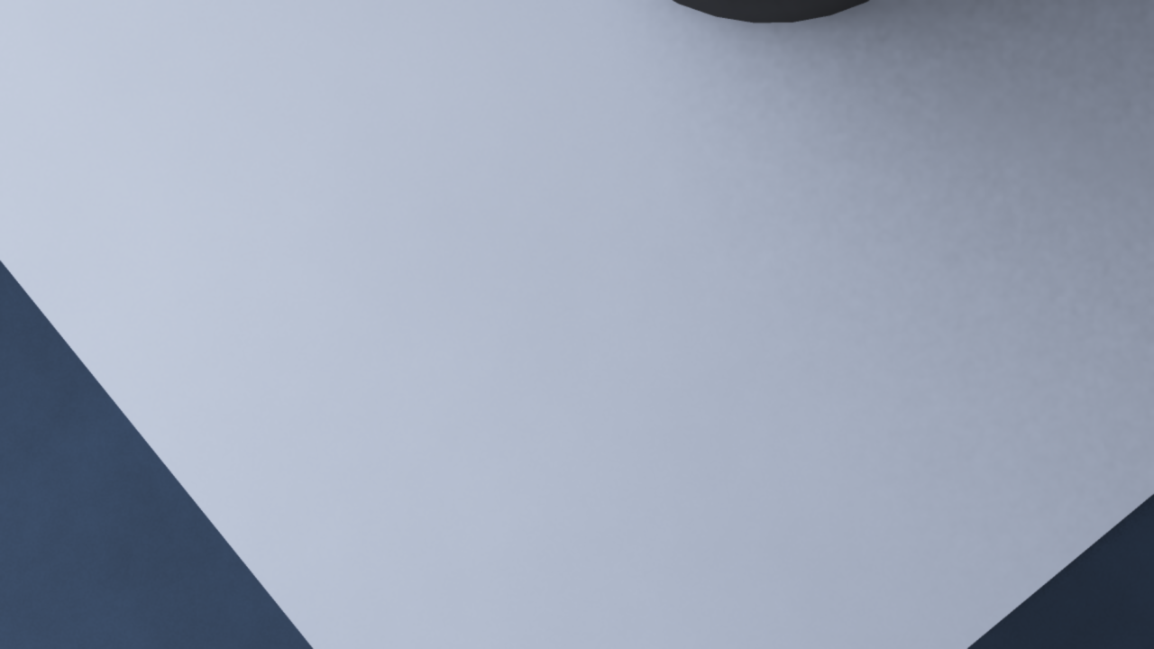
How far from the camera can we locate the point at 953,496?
0.692 metres

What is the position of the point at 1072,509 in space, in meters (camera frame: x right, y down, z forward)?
(0.096, 0.036, 0.691)

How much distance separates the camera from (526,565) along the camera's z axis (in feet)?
2.265

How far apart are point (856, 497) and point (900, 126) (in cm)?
7.4

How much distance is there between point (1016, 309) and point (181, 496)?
13.44 inches

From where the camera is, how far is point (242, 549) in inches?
27.19

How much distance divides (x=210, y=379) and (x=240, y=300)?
16 millimetres

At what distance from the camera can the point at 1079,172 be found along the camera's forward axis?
27.54 inches

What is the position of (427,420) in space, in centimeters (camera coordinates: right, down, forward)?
(-2.9, 1.9, 69.4)

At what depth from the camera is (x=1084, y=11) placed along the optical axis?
70.4 cm

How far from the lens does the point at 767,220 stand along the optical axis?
0.699 m

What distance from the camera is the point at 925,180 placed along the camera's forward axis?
69.9cm

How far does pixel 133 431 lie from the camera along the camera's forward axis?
975 mm

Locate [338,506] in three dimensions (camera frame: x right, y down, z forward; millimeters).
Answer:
(-46, 35, 692)

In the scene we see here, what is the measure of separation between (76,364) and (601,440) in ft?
1.042

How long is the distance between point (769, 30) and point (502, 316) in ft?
0.255

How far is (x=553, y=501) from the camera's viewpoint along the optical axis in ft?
2.270

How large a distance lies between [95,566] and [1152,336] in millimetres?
373
